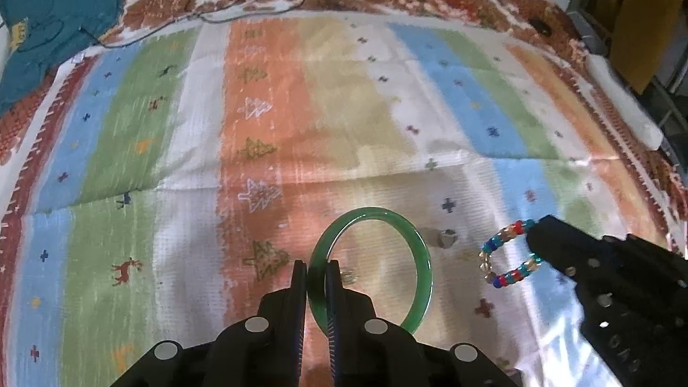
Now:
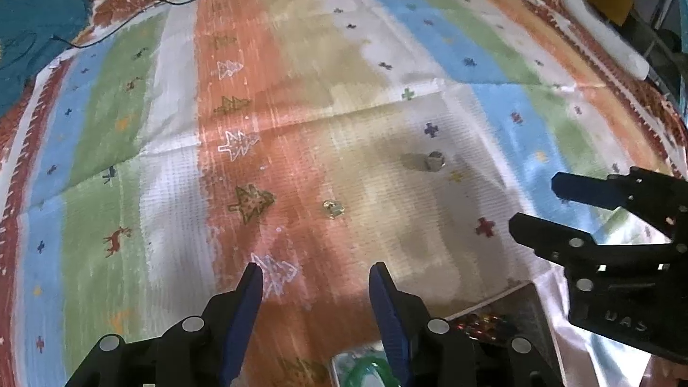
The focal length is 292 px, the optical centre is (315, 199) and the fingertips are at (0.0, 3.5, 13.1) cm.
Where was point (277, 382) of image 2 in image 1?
out of view
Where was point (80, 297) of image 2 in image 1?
[82, 320]
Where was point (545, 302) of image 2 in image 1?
[528, 381]
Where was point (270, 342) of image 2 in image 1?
out of view
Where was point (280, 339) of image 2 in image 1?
out of view
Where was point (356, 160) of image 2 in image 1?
[373, 230]
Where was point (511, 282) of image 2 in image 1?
[500, 361]
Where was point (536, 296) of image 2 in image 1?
[520, 377]
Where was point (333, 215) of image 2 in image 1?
[345, 283]
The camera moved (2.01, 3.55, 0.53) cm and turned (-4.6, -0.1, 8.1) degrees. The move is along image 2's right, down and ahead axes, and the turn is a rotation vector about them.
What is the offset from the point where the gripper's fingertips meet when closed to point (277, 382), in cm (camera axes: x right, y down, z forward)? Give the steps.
Same point in image 1: out of view, so can't triangulate
Depth ≈ 17.4 cm
Right of the camera ≈ -2.6 cm
Down from the camera ≈ 12.8 cm
Offset = (right, down, depth) - fingertips = (-2.6, 12.8, 17.4) - (0.0, 3.5, 13.1) = (-2.6, 9.3, 4.3) cm
Is that point where the fingertips would close? no
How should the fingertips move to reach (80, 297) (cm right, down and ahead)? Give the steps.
Same point in image 1: (82, 320)
Lens distortion: too large to triangulate
Depth ≈ 20.0 cm
Right of the camera ≈ -22.5 cm
Down from the camera ≈ 9.3 cm
Offset = (right, down, depth) - fingertips = (-22.5, 9.3, 20.0) - (0.0, 3.5, 13.1) = (-22.5, 5.8, 6.9) cm
Is that point where the fingertips would close? no
